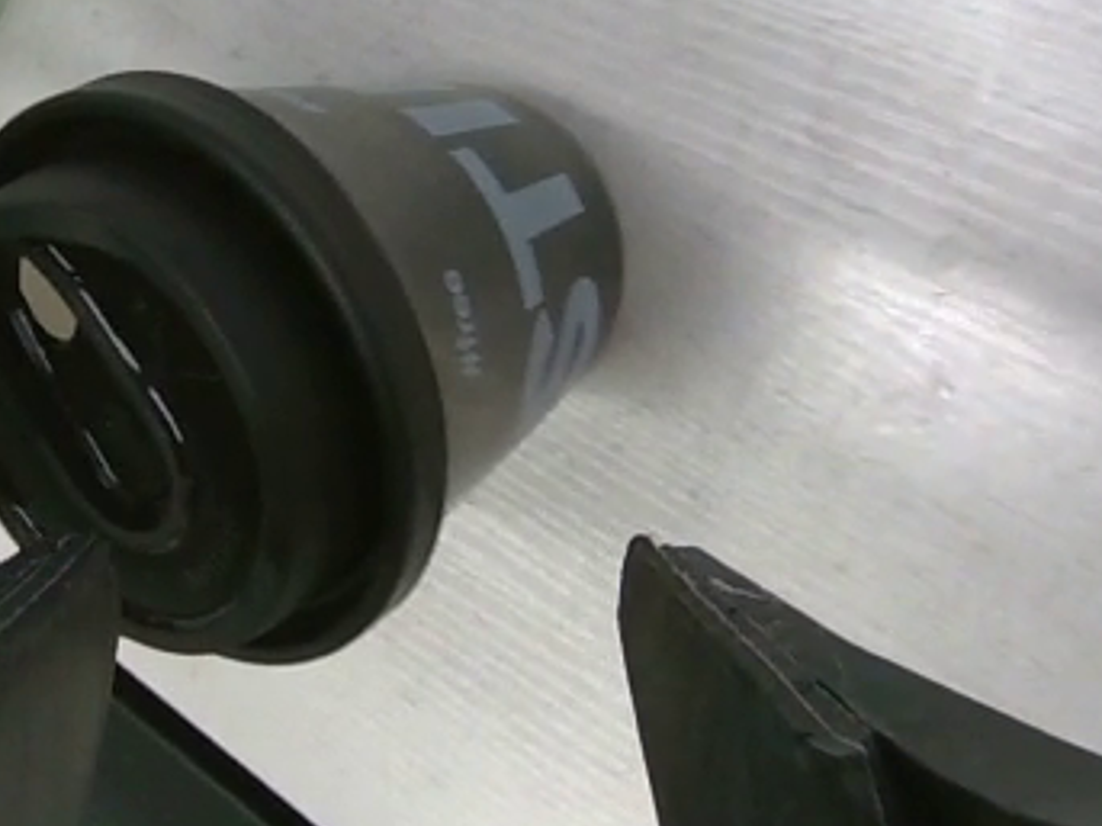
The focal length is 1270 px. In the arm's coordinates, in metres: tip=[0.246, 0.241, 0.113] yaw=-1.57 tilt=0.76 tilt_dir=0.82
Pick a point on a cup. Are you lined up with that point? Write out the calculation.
Cup: pixel (245, 329)
Going straight down, the gripper lands at: (418, 453)
Offset right in the image ≈ -0.017 m
Offset up in the image ≈ 0.017 m
Image right, in the arm's axes = (cos(yaw), sin(yaw)) = (cos(-1.57), sin(-1.57)) = (0.001, -1.000)
Image up, in the arm's axes = (-sin(yaw), cos(yaw)) = (1.000, 0.001)
Move = offset right × image right + offset up × image up = -0.017 × (0.001, -1.000) + 0.017 × (1.000, 0.001) = (0.017, 0.017) m
Goal = tip + move = (0.246, 0.241) + (0.017, 0.017) = (0.263, 0.258) m
Length of the move = √(0.017² + 0.017²) = 0.024 m
Lined up (within 0.02 m)? 0.024 ≥ 0.02, so no
